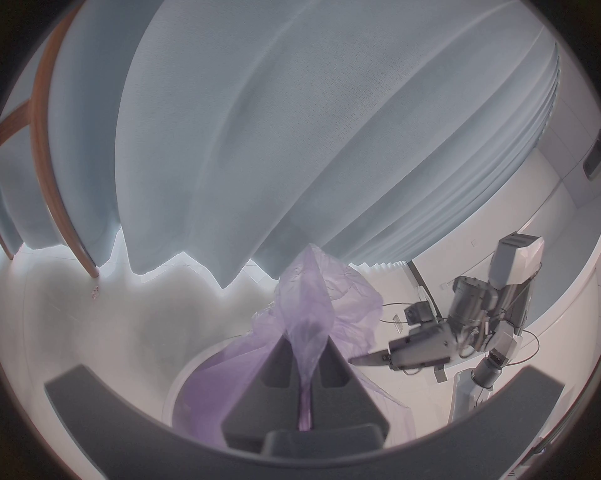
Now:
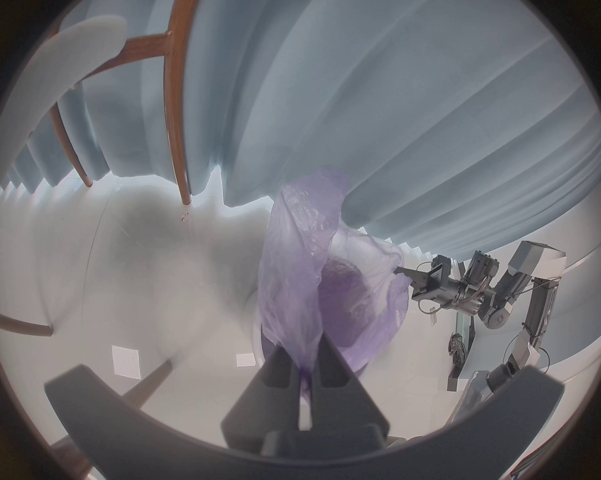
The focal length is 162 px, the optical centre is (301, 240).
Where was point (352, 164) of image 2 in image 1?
[258, 207]
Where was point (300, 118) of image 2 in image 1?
[184, 161]
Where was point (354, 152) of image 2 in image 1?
[257, 192]
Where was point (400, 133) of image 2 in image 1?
[307, 159]
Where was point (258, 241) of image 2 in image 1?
[180, 308]
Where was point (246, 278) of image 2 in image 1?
[175, 356]
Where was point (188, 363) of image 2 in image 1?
out of view
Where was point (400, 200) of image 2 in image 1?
[331, 232]
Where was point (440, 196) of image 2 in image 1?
[375, 214]
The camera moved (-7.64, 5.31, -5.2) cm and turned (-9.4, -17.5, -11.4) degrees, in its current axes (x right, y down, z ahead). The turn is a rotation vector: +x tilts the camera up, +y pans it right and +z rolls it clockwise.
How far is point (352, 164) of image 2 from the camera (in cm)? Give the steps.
Match in image 1: (258, 207)
Lens distortion: too large to triangulate
Estimated depth ≈ 29.1 cm
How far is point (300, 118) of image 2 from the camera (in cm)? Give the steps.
Match in image 1: (184, 161)
Lens distortion: too large to triangulate
Estimated depth ≈ 25.1 cm
